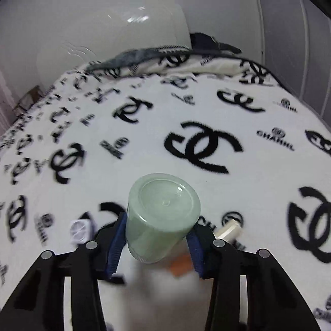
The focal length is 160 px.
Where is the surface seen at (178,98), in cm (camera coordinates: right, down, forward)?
(3.3, -15.6, 34.2)

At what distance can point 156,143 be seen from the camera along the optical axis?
0.833ft

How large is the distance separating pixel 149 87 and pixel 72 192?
0.348m

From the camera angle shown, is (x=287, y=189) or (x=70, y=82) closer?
(x=287, y=189)

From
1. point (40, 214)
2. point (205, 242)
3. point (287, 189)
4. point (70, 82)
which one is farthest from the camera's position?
point (70, 82)

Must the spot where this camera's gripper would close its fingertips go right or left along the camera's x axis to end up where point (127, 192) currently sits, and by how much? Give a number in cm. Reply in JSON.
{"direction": "left", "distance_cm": 4.3}

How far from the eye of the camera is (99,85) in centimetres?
62.1

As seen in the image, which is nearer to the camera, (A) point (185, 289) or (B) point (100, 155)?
(A) point (185, 289)

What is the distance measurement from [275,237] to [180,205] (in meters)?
0.131

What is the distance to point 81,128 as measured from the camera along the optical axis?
1.149 ft

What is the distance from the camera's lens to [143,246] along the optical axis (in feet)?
0.296

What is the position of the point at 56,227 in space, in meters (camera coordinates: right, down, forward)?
(-0.166, 0.093, 0.182)

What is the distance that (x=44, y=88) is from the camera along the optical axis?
137.8cm

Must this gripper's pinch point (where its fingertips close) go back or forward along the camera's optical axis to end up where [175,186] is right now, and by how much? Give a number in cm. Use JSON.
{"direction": "back", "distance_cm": 2.9}

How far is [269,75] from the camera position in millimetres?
374

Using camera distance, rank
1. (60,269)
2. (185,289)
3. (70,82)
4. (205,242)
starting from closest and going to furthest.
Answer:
(60,269) < (205,242) < (185,289) < (70,82)

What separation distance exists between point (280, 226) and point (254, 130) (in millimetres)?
161

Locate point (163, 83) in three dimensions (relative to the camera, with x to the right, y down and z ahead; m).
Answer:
(-0.003, -0.246, 0.423)

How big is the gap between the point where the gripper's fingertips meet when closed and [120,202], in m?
0.085

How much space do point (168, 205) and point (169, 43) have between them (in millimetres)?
1745

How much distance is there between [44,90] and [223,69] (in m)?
2.119

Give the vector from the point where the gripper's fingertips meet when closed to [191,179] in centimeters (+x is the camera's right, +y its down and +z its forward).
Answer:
(4.0, -2.8, 7.2)

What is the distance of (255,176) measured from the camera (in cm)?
18.0

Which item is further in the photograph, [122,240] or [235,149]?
[235,149]

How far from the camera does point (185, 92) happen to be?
1.189 feet

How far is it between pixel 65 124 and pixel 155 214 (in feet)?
1.628

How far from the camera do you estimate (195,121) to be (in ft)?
0.892
